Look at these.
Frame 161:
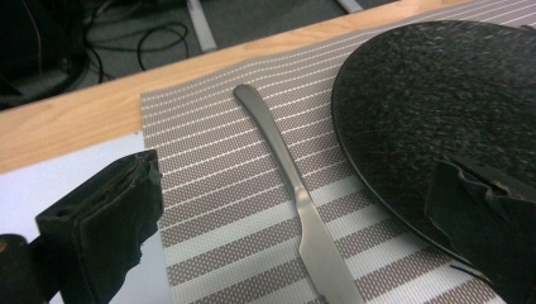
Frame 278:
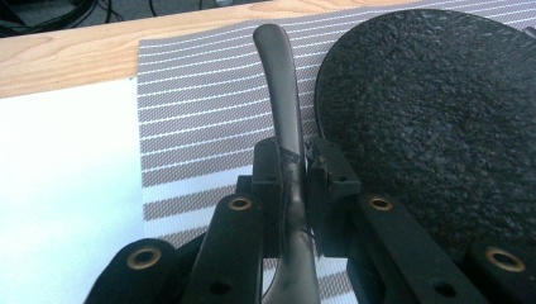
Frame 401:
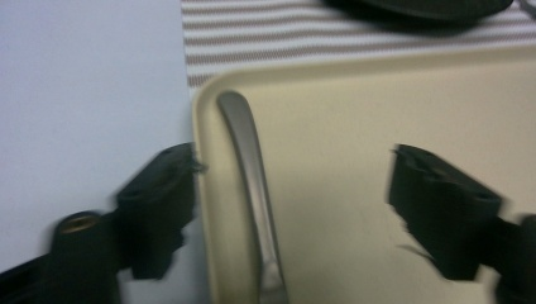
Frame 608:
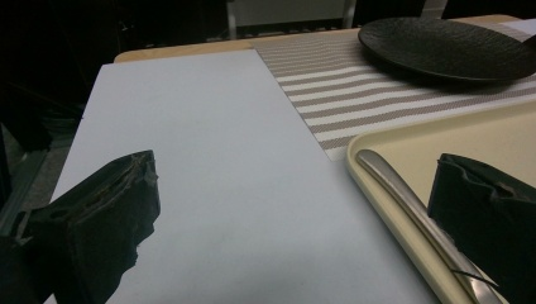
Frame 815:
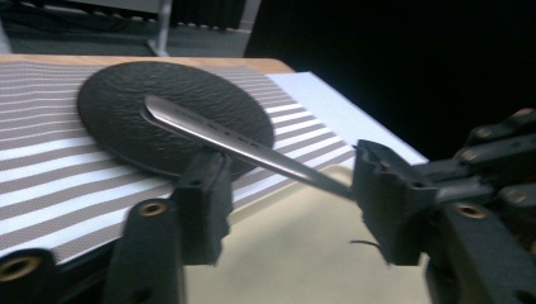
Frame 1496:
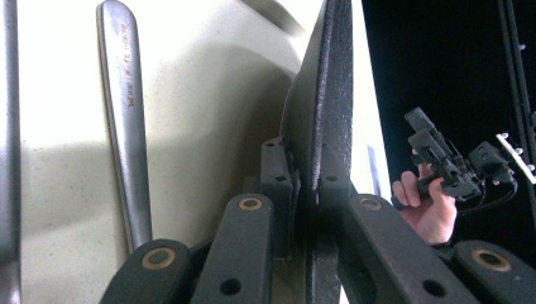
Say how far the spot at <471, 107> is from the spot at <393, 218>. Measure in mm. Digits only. 1187
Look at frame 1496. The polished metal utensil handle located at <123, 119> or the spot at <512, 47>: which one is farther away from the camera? spot at <512, 47>
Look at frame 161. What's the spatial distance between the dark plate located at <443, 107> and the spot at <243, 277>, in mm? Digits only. 180
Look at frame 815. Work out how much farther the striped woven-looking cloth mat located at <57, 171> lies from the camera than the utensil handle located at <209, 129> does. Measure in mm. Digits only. 127
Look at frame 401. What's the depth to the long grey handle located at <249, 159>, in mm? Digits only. 146
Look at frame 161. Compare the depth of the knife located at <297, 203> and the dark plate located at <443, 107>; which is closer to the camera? knife
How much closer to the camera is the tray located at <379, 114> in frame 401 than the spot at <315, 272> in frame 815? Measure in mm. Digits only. 58
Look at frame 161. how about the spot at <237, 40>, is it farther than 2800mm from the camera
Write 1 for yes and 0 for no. 0
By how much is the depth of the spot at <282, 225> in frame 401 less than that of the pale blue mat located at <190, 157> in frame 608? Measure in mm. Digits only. 94
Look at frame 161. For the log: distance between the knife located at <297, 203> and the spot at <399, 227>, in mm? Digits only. 61
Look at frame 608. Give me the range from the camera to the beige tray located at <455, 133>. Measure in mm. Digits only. 243
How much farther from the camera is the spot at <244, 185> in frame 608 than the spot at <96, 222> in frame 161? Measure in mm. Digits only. 142
